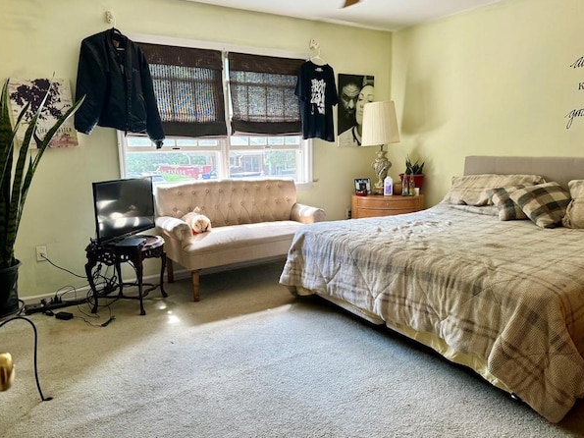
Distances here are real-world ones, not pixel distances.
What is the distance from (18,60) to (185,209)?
5.55 feet

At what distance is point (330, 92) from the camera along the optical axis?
463 centimetres

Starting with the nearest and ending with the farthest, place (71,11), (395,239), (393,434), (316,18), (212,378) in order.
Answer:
1. (393,434)
2. (212,378)
3. (395,239)
4. (71,11)
5. (316,18)

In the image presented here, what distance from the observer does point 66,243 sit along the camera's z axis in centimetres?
348

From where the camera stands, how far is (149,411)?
1992mm

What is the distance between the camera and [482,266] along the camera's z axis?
7.06ft

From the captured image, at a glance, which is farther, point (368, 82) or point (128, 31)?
point (368, 82)

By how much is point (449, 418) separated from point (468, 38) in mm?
3692

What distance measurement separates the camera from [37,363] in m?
2.45

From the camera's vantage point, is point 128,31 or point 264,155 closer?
point 128,31

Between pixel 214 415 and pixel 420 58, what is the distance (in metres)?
4.25

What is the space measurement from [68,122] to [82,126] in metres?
0.14

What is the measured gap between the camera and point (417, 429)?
1.85 m

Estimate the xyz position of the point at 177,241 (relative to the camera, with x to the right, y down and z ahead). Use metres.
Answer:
(-0.94, 0.18, 3.48)

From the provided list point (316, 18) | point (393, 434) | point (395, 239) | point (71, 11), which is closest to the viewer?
point (393, 434)

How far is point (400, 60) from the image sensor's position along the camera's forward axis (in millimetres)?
4975

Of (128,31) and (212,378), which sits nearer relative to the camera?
(212,378)

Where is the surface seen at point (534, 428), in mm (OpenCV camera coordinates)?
(1036, 895, 1833)

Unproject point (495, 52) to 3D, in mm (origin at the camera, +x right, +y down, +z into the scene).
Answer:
(1912, -1566, 4035)

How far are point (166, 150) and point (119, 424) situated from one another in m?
2.59

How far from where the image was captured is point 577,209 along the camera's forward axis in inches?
120

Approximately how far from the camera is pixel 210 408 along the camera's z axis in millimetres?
2013

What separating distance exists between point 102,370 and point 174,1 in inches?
121
